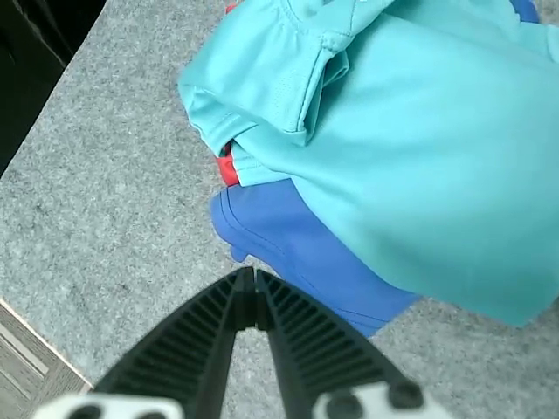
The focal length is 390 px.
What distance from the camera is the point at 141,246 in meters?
0.317

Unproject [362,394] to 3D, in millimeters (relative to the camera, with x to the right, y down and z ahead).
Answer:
(16, 36, 77)

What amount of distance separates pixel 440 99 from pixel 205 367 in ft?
0.508

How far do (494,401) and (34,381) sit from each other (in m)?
1.253

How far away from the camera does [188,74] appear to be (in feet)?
0.841

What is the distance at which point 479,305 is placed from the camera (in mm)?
192

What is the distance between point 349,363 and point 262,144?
154 mm

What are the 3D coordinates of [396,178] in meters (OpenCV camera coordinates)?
(0.055, -0.015, 0.185)

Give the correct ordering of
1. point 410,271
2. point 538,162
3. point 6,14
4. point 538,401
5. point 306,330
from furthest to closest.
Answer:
1. point 6,14
2. point 538,401
3. point 410,271
4. point 538,162
5. point 306,330

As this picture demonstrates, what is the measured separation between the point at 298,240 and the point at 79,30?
363mm

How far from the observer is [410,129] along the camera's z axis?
0.609 feet

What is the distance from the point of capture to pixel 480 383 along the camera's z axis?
0.247 metres

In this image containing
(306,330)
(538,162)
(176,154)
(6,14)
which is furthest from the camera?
(6,14)

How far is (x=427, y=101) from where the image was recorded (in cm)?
18.3

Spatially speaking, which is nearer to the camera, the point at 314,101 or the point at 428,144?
the point at 428,144

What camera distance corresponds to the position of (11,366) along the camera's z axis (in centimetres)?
113.6

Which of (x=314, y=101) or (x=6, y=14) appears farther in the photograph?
(x=6, y=14)

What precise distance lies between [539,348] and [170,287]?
25.3 cm

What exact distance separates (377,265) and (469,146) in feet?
0.229

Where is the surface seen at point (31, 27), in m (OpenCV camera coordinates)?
(-0.286, -0.211, 0.454)

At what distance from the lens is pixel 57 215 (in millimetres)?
338

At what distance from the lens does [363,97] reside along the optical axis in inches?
7.82

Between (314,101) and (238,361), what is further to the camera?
(238,361)
